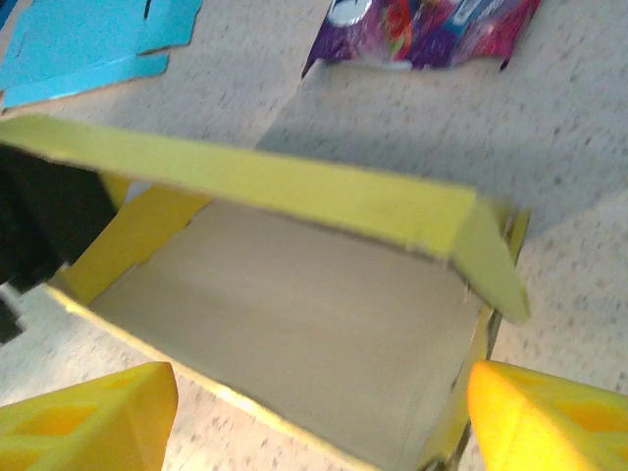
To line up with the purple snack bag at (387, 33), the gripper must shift right.
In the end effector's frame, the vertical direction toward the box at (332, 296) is down.
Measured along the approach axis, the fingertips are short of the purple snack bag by 222 millimetres.
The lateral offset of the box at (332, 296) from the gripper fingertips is 8 millimetres right.
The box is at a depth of 222 millimetres.
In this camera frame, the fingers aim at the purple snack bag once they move up.
